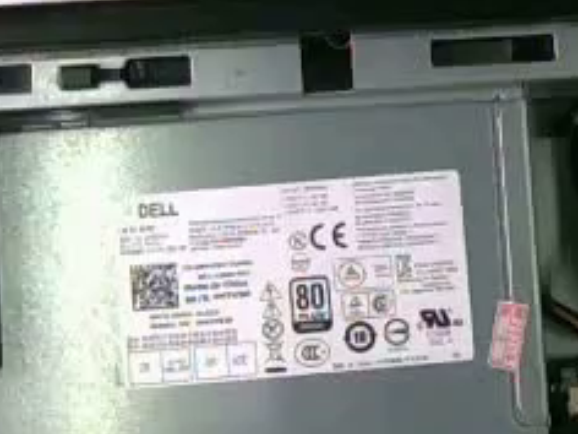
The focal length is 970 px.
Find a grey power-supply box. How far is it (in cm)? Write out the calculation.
Location: (263, 283)
Opposite edges: (1, 300), (534, 263)
Size in pixels = sqrt((534 - 1)^2 + (300 - 263)^2) = 534 px
True size: about 11.8 cm
Distance = focal length * true size / size in pixels = 970 * 11.8 / 534 = 21.4 cm
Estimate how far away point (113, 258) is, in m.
0.213
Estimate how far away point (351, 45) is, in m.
0.208
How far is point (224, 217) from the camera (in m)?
0.215
